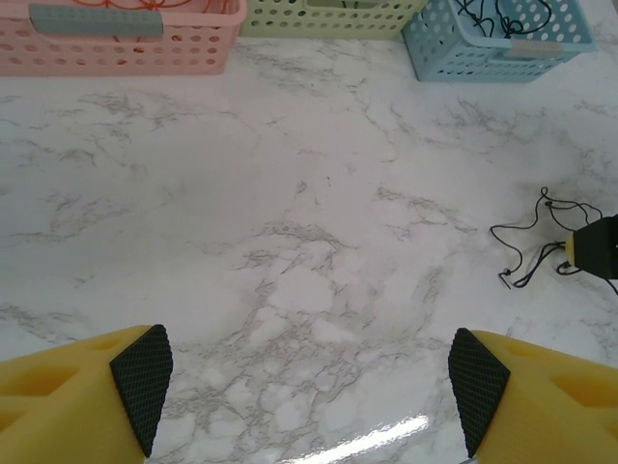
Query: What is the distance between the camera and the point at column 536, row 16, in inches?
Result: I'd estimate 19.4 in.
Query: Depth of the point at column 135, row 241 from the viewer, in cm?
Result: Maybe 29.9 cm.
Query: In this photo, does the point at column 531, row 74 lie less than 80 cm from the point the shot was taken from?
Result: Yes
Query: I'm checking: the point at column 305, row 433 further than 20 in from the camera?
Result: No
